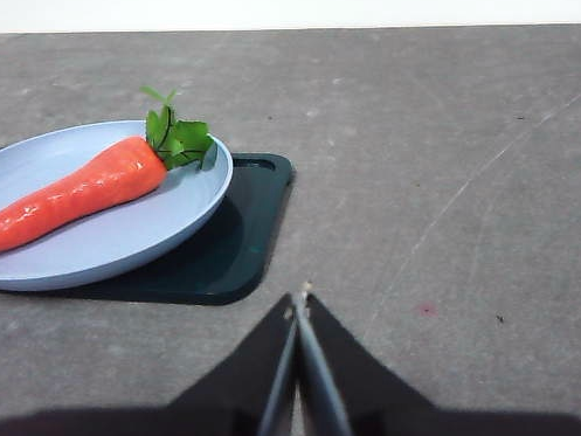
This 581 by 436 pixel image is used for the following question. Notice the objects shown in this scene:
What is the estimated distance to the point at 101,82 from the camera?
0.606m

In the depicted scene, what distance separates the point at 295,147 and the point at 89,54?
1.298ft

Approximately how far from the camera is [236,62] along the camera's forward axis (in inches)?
25.05

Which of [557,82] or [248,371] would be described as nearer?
[248,371]

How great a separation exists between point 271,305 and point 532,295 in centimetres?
14.4

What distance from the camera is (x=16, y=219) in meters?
0.330

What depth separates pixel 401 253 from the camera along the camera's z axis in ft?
1.072

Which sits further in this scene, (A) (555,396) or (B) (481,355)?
(B) (481,355)

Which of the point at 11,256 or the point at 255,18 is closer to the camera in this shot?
the point at 11,256

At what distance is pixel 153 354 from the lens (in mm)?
276

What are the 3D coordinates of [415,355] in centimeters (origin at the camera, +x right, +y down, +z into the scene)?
(6.2, 6.8, 26.3)

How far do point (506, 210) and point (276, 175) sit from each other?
164mm

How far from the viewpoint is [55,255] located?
335 mm

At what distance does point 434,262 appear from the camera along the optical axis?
1.045 ft

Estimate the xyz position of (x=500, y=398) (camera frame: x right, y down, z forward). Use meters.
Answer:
(0.095, 0.082, 0.241)

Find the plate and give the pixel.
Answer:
(149, 242)

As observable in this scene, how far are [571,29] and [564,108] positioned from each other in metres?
0.258

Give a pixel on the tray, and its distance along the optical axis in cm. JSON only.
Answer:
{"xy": [254, 219], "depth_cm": 35.7}

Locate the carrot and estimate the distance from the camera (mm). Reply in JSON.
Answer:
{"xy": [61, 195], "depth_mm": 343}

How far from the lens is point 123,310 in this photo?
0.304 meters
